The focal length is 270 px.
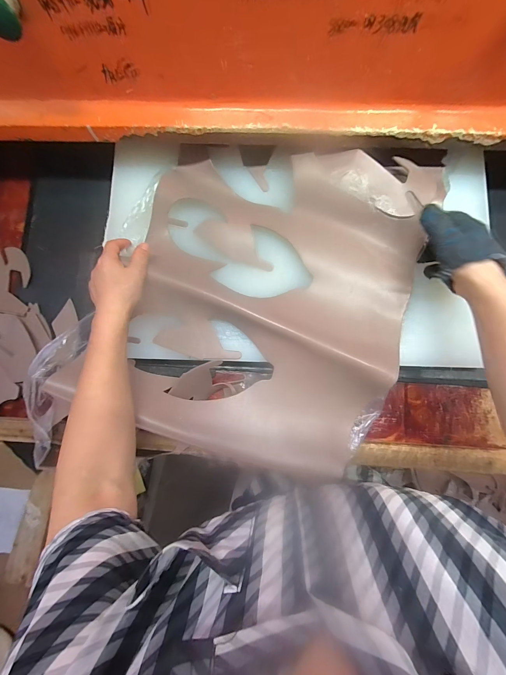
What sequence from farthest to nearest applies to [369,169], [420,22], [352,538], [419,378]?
[419,378] → [369,169] → [420,22] → [352,538]

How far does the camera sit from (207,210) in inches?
16.21

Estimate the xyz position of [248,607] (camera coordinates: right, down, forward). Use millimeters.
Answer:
(-3, 175, 174)

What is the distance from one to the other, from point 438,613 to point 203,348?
33.8 cm

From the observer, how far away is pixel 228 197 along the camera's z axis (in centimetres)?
41.6

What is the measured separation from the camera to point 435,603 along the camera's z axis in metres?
0.155

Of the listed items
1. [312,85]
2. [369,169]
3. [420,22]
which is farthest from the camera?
[369,169]

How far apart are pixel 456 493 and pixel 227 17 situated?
1.300 m

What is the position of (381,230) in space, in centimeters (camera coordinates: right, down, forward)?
(19.0, -15.9, 39.5)

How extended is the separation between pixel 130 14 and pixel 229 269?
10.85 inches

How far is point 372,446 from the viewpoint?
0.418 m

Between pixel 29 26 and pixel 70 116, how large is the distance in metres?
0.085

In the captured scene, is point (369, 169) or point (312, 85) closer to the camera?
point (312, 85)

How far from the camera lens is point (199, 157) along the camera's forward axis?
417mm

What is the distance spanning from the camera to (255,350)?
1.325 ft

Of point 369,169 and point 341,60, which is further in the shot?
point 369,169

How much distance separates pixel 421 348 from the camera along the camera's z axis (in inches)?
16.20

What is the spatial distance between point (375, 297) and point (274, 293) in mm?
153

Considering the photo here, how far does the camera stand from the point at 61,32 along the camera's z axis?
28.3cm

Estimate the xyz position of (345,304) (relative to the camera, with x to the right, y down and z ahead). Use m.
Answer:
(0.136, -0.048, 0.390)

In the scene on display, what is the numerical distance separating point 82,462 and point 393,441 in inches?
17.05

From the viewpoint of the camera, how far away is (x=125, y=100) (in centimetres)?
34.8

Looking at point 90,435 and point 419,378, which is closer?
point 90,435
